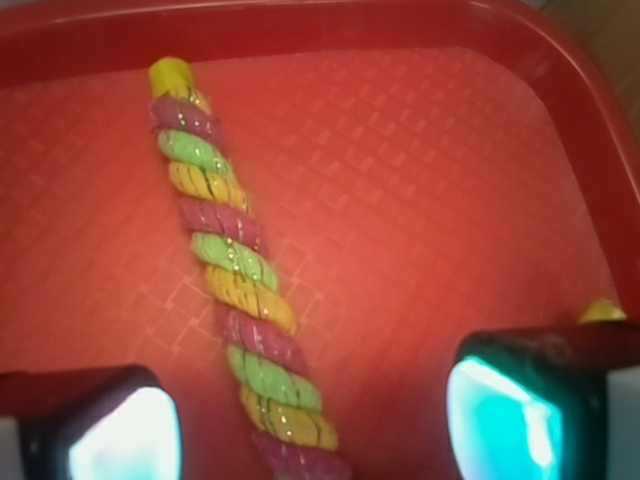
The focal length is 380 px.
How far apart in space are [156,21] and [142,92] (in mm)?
21

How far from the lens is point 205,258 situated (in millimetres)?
98

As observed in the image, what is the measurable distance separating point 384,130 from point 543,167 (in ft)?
0.196

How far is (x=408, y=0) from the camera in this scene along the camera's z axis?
4.96 inches

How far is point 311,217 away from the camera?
0.114 metres

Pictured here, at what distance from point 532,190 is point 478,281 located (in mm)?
41

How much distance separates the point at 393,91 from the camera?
5.19 inches

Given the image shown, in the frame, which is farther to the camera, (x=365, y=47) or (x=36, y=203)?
(x=365, y=47)

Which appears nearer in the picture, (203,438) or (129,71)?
(203,438)

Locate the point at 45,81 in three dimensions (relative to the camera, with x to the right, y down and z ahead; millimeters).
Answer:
(-86, -50, 112)

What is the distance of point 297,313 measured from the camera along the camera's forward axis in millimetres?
105

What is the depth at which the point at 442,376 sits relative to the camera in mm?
107

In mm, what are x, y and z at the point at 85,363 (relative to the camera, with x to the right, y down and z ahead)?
(-61, 32, 94)

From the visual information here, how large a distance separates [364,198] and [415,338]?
0.045 meters

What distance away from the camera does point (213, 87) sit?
0.397 ft

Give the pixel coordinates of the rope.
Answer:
[247,331]

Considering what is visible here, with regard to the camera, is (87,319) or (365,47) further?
(365,47)

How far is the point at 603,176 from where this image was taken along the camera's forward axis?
0.126 metres
